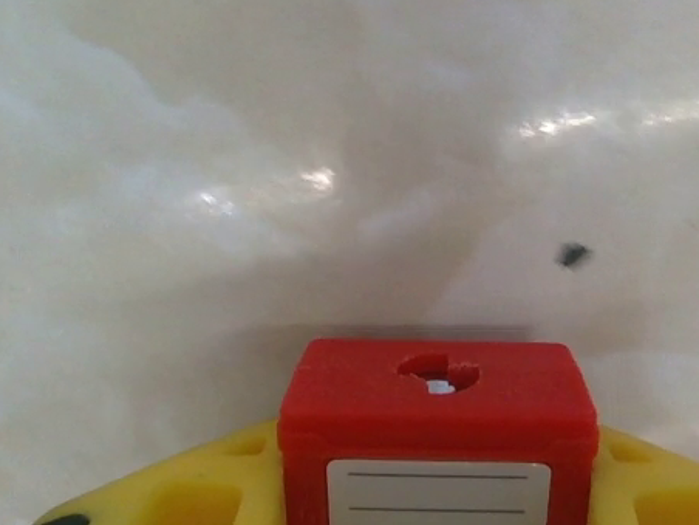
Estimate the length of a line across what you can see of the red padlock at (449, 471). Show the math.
Real span ≈ 3.7 cm
Edge pixels: (283, 471), (589, 471)
Span in the image = 589 - 283 = 306 px
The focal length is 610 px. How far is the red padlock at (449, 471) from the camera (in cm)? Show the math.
Depth = focal length · real span / span in the image = 610 · 3.7 / 306 = 7.4 cm
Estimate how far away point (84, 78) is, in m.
0.09
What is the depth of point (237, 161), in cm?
8.8
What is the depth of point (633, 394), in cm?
9.8
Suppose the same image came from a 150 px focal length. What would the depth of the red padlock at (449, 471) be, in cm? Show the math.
Depth = focal length · real span / span in the image = 150 · 3.7 / 306 = 1.8 cm
